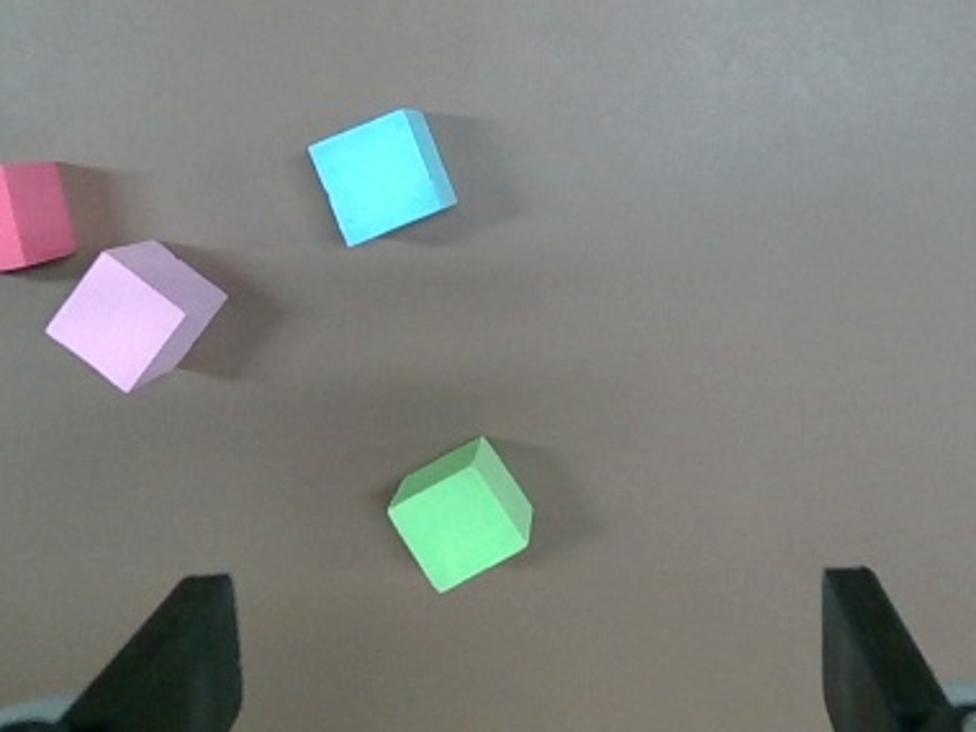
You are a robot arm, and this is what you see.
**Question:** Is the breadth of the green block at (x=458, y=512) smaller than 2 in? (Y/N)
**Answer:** N

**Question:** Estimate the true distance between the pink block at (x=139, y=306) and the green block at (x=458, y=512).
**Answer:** 8.5 in

